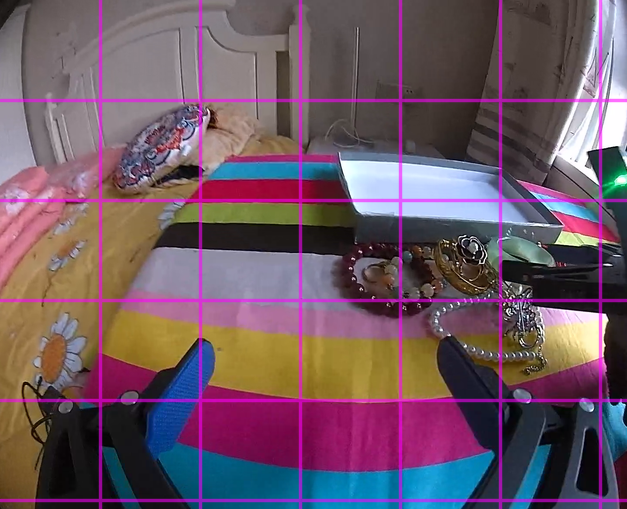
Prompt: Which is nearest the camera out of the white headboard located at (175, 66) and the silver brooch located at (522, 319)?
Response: silver brooch

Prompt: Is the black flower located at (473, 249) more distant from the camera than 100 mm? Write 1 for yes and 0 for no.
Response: 1

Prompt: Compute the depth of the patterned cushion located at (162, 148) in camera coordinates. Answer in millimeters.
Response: 624

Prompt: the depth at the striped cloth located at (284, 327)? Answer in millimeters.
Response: 185

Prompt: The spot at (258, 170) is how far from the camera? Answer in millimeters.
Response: 394

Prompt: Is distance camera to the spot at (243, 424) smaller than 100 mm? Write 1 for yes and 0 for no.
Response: 0

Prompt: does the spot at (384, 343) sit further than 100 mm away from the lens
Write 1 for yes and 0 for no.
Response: 1

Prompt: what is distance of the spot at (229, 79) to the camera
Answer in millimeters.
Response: 858

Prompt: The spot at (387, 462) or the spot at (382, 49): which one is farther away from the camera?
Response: spot at (382, 49)

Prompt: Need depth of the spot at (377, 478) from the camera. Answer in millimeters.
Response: 105

